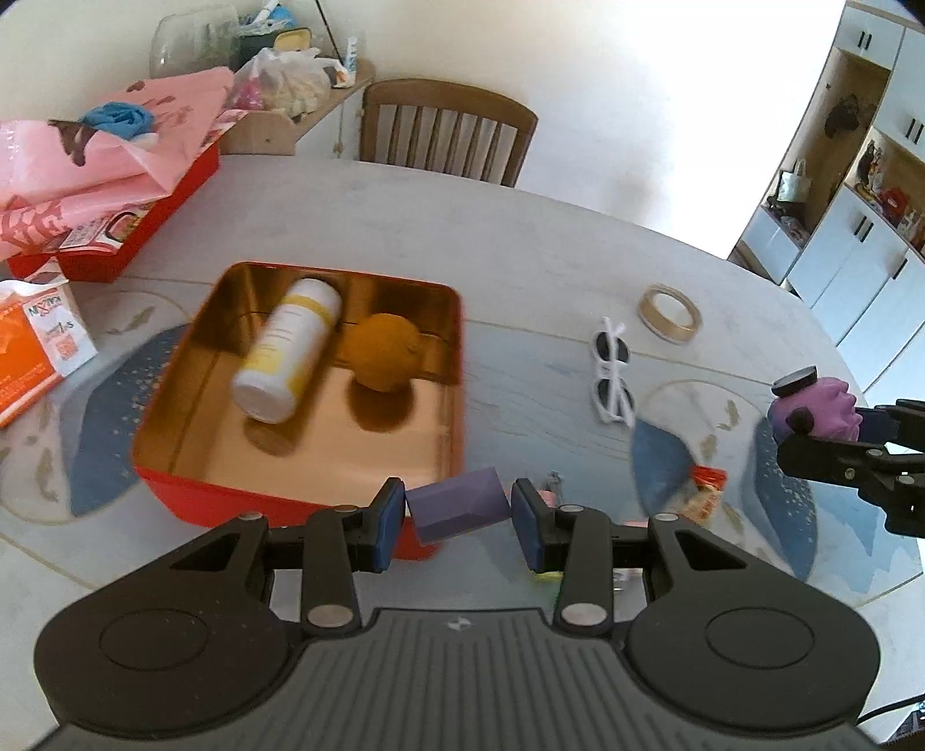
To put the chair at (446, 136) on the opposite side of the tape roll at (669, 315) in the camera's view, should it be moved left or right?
right
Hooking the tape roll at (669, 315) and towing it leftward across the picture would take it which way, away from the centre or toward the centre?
toward the centre
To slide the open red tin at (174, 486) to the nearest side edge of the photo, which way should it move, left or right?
left
